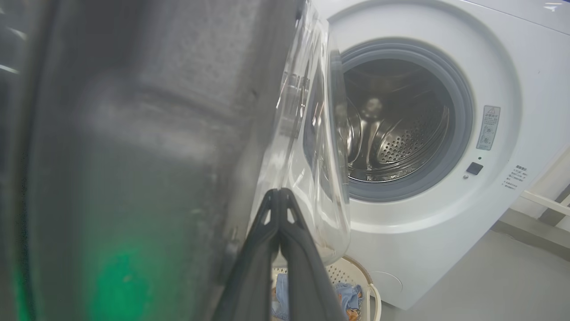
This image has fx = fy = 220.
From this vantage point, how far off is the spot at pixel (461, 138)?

~396 millimeters

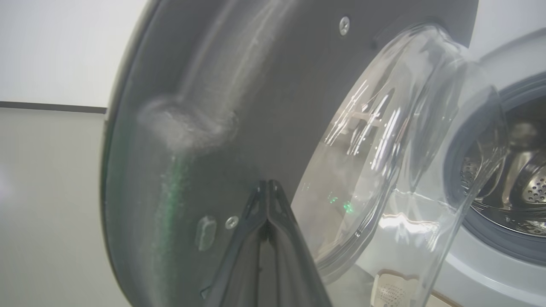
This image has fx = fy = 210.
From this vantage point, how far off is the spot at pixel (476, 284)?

~416 millimeters

